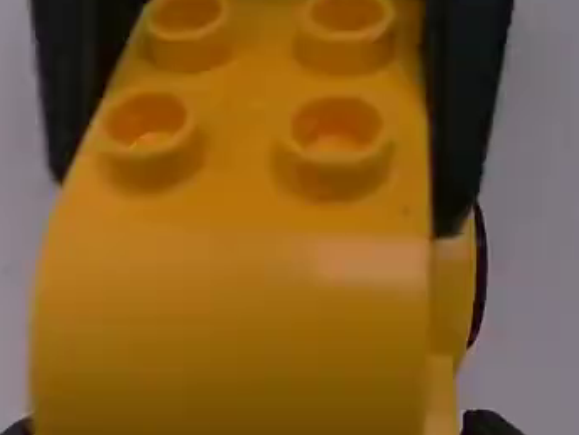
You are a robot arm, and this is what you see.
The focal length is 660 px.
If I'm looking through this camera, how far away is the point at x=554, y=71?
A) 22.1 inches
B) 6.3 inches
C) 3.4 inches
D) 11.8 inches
B
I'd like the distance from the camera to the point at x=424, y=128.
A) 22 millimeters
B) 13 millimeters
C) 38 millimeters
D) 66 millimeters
D
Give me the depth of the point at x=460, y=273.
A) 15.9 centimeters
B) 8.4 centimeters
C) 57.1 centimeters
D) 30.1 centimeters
B
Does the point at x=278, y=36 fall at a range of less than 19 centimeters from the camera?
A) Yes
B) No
A
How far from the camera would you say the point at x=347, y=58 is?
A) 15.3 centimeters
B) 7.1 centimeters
B
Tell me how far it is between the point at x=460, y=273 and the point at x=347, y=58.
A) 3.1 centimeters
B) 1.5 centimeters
A
